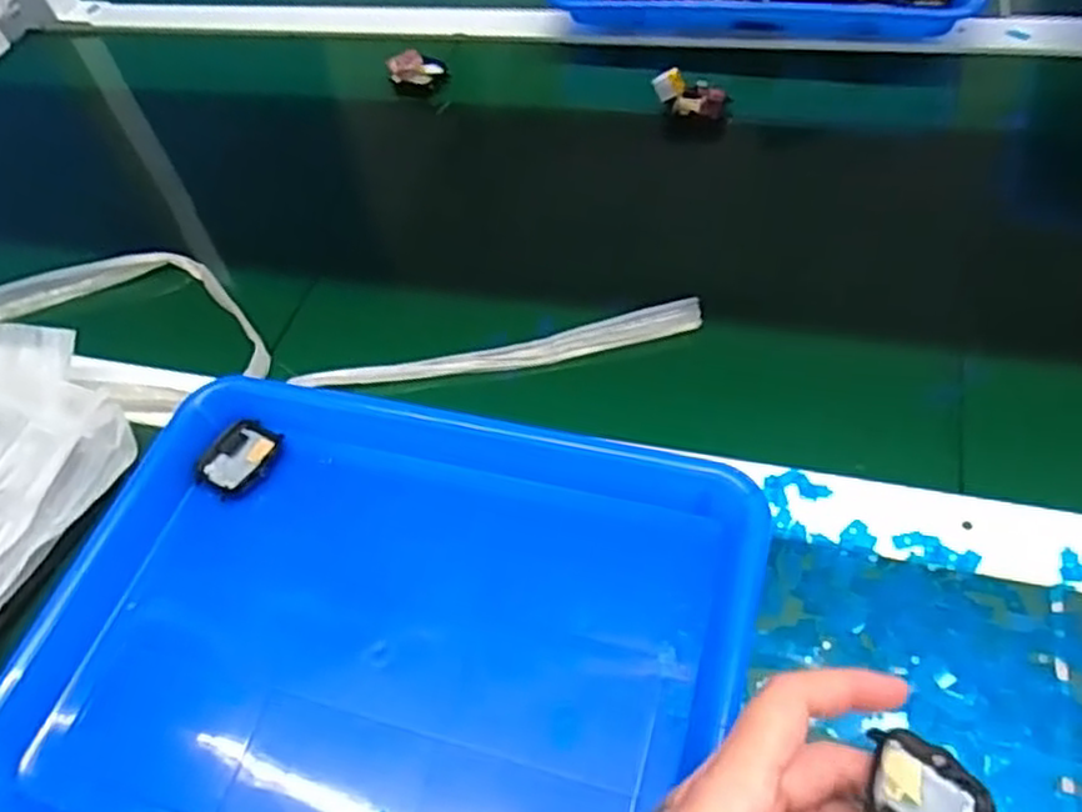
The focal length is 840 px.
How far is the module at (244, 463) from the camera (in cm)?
47.4
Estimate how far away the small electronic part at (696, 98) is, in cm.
62.1
